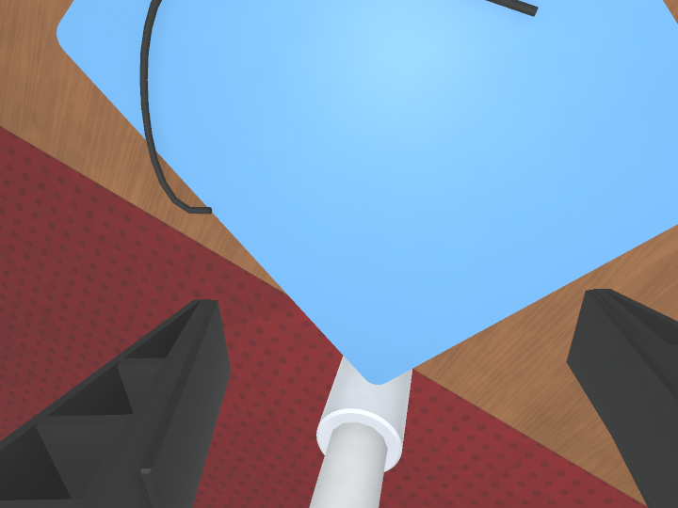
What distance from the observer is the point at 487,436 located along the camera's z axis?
5.003ft

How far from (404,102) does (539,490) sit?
1.626m

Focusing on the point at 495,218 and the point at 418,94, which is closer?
the point at 418,94

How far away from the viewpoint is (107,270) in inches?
62.67

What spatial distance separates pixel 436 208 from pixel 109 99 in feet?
0.977

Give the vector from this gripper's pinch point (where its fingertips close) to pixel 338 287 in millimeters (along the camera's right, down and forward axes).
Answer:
(-12, 16, 347)

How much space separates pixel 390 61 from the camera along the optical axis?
0.352m

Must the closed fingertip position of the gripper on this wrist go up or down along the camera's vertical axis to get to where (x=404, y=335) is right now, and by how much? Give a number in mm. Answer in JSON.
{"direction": "down", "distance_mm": 61}

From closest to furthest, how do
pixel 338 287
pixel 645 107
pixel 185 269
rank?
pixel 645 107 → pixel 338 287 → pixel 185 269

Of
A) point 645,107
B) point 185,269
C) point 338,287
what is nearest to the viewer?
point 645,107

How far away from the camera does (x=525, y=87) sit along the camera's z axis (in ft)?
1.112

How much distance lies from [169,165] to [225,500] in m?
1.905

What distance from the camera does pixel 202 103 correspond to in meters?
0.397

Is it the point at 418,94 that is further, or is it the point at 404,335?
the point at 404,335

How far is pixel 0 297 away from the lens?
5.766 feet

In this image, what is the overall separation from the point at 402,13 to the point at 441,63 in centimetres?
4.4

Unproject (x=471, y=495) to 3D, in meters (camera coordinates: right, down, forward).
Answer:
(0.459, 0.838, 1.643)

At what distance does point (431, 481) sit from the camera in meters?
1.657

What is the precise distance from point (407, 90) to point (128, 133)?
0.250 metres

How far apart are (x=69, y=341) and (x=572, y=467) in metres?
1.802

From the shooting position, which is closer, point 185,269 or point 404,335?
point 404,335

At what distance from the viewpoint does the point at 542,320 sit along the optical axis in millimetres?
411

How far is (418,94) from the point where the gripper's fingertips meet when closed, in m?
0.300

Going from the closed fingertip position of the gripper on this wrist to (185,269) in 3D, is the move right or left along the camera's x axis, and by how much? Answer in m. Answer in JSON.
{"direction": "left", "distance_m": 0.502}

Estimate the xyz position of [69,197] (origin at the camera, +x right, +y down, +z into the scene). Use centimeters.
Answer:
(-85.7, -18.1, 150.4)

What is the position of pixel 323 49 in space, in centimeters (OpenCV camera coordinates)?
(-1.2, -15.5, 35.9)

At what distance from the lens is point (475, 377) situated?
45.0cm
